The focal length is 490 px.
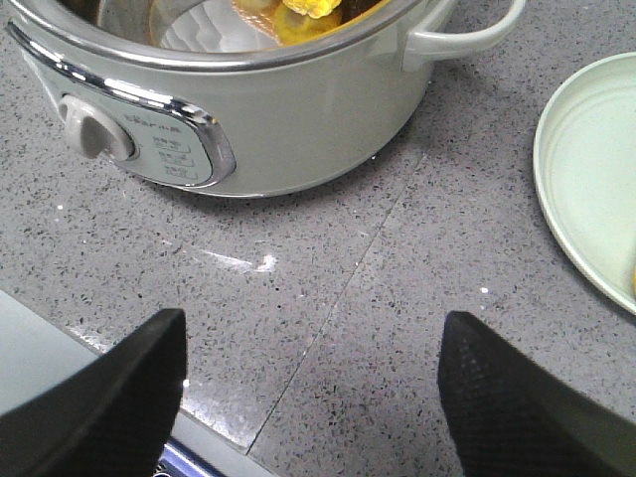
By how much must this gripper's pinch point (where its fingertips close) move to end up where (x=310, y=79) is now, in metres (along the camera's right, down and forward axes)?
(-0.004, -0.093, 0.094)

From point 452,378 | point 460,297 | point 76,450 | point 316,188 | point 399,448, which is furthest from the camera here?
point 316,188

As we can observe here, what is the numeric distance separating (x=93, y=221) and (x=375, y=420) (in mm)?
214

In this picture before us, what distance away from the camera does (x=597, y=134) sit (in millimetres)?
342

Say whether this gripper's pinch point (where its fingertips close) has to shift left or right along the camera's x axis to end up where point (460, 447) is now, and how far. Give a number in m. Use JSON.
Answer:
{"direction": "right", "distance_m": 0.031}

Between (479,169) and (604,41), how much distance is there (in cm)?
16.1

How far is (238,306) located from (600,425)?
24.6 centimetres

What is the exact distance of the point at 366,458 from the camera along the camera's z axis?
0.883ft

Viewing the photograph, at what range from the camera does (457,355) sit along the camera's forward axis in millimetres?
110

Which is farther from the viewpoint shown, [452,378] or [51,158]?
[51,158]

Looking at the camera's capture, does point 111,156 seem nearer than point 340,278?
Yes

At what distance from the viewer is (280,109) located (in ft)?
0.740

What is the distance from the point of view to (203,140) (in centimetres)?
23.2

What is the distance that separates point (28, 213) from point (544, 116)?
342 mm

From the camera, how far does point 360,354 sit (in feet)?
0.954

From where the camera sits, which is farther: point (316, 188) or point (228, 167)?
point (316, 188)

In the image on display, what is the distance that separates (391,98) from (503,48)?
0.172m

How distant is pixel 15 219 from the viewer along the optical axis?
32.0 cm

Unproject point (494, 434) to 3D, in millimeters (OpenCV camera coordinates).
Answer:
(32, 39, 92)

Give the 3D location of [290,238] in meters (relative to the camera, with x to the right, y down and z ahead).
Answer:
(-0.019, 0.010, 0.318)

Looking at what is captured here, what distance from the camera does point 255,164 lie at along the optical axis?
25.7 cm

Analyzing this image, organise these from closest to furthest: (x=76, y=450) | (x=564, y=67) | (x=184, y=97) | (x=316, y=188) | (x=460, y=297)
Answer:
(x=76, y=450) → (x=184, y=97) → (x=460, y=297) → (x=316, y=188) → (x=564, y=67)

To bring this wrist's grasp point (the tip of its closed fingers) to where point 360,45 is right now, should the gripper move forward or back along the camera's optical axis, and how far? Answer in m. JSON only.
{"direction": "forward", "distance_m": 0.091}

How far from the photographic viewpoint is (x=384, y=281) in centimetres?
30.8

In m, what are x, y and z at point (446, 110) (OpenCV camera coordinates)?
(0.092, -0.082, 0.360)

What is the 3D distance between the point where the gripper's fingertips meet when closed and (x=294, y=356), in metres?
0.177

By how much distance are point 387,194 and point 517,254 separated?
0.091 meters
